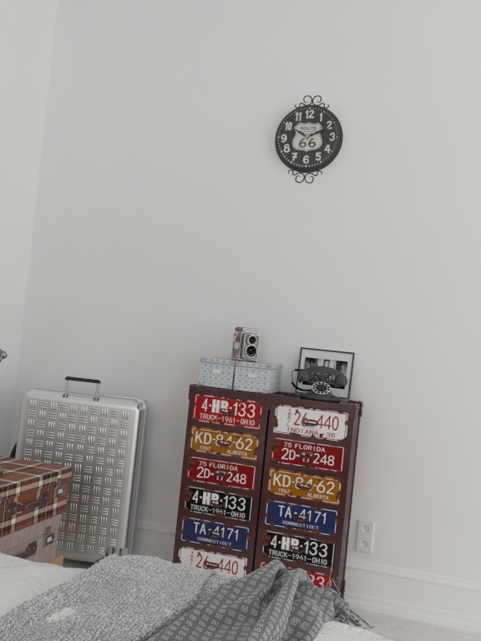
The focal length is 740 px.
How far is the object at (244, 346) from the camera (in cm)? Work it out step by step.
Edges: (247, 327), (244, 361)
Real size ~ 15.6 cm
Size in the image = sqrt((247 - 244)**2 + (361 - 327)**2) = 34 px
Depth = focal length * real size / size in the image = 740 * 15.6 / 34 = 339.5 cm
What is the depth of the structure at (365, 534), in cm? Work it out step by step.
Edges: (366, 520), (363, 552)
Real size ~ 14.6 cm
Size in the image = sqrt((366 - 363)**2 + (552 - 520)**2) = 32 px
Depth = focal length * real size / size in the image = 740 * 14.6 / 32 = 337.6 cm
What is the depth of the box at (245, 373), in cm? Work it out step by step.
Edges: (199, 370), (280, 380)
Real size ~ 37.9 cm
Size in the image = sqrt((280 - 199)**2 + (380 - 370)**2) = 82 px
Depth = focal length * real size / size in the image = 740 * 37.9 / 82 = 342.0 cm
